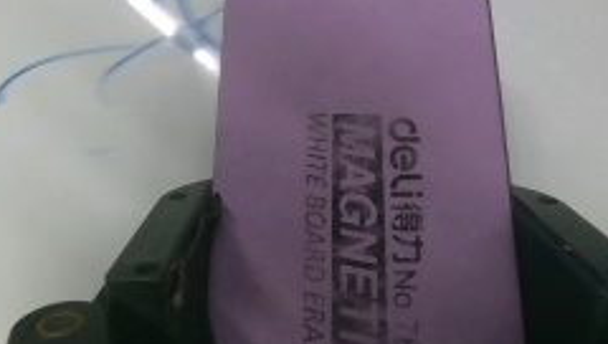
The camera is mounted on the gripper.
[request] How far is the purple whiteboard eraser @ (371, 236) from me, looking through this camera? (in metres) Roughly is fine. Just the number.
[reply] 0.08
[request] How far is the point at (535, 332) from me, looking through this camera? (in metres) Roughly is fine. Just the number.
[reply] 0.08
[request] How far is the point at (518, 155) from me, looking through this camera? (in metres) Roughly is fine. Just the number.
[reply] 0.13
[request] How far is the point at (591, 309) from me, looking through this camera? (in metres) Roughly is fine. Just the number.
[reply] 0.07
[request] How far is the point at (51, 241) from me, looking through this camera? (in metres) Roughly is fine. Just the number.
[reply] 0.12
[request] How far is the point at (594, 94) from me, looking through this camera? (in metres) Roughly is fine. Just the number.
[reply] 0.14
